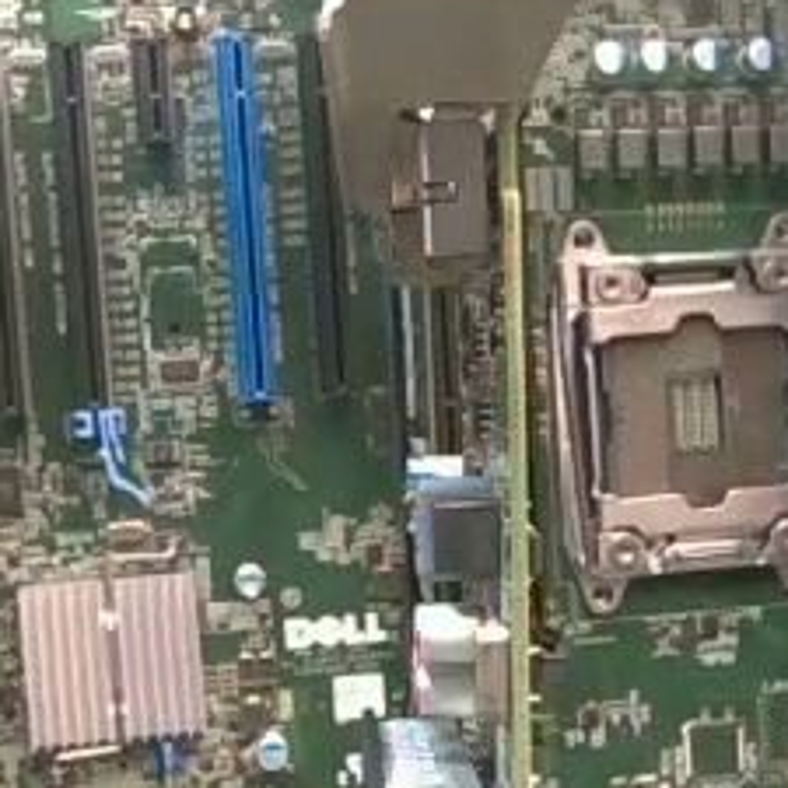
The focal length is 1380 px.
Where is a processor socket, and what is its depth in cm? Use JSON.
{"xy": [684, 358], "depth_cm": 36.5}
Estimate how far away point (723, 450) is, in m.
0.369
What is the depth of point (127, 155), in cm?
34.5
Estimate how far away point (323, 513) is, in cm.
35.8
